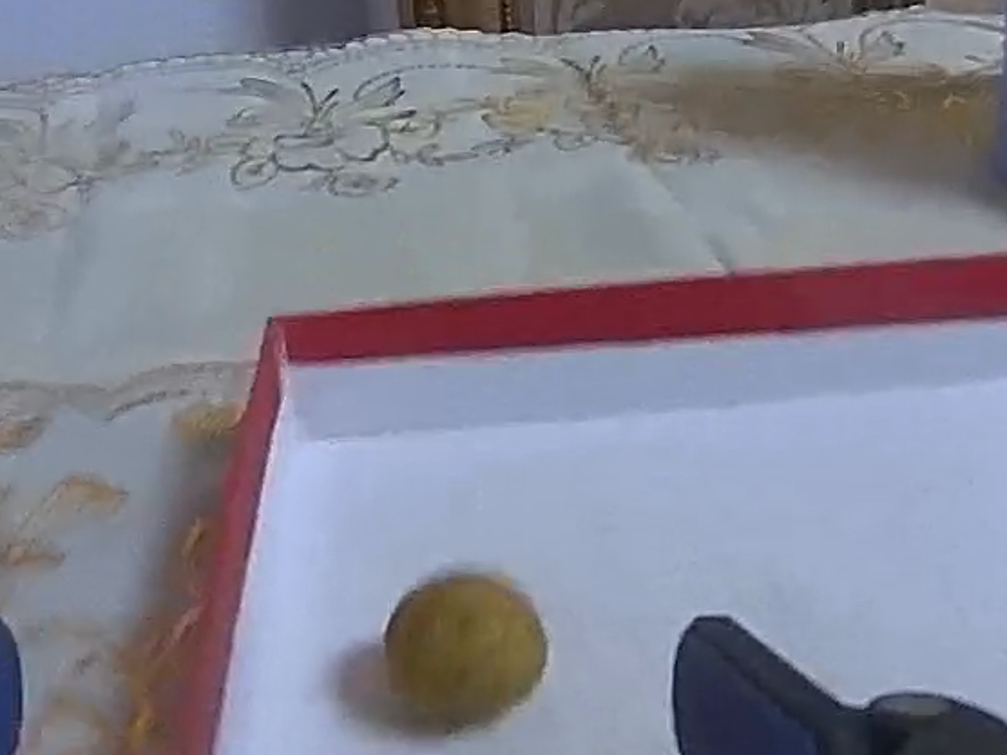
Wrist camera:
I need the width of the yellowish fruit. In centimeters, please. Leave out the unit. 3.0
